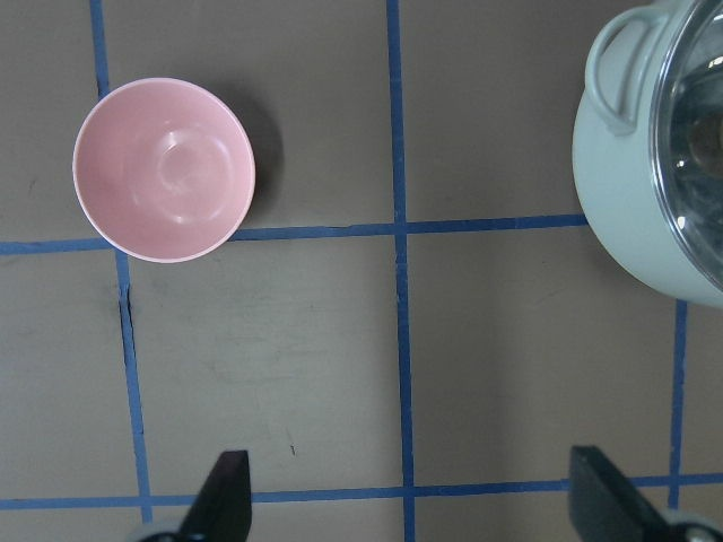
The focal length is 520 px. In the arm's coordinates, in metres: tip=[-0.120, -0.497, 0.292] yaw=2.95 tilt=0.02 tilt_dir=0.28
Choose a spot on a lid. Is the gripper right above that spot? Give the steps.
Lid: at (686, 127)
Spot straight below the gripper: (384, 300)
Error right in the image ~ 0.226 m
Error up in the image ~ 0.139 m
Image right, in the arm's axes = (cos(yaw), sin(yaw)) = (cos(2.95), sin(2.95)) = (-0.982, 0.190)
Image up, in the arm's axes = (-sin(yaw), cos(yaw)) = (-0.190, -0.982)
Move = error right * image right + error up * image up = 0.226 * (-0.982, 0.190) + 0.139 * (-0.190, -0.982) = (-0.248, -0.094) m
Goal = tip + move = (-0.120, -0.497) + (-0.248, -0.094) = (-0.368, -0.591) m
Length of the move = sqrt((-0.248)**2 + (-0.094)**2) = 0.265 m
Lined up (within 0.02 m)? 0.265 >= 0.02, so no
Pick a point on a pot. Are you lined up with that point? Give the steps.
Pot: at (649, 123)
Spot straight below the gripper: (384, 300)
Error right in the image ~ 0.151 m
Error up in the image ~ 0.126 m
Image right, in the arm's axes = (cos(yaw), sin(yaw)) = (cos(2.95), sin(2.95)) = (-0.982, 0.190)
Image up, in the arm's axes = (-sin(yaw), cos(yaw)) = (-0.190, -0.982)
Move = error right * image right + error up * image up = 0.151 * (-0.982, 0.190) + 0.126 * (-0.190, -0.982) = (-0.172, -0.095) m
Goal = tip + move = (-0.120, -0.497) + (-0.172, -0.095) = (-0.292, -0.592) m
Length of the move = sqrt((-0.172)**2 + (-0.095)**2) = 0.196 m
Lined up (within 0.02 m)? 0.196 >= 0.02, so no
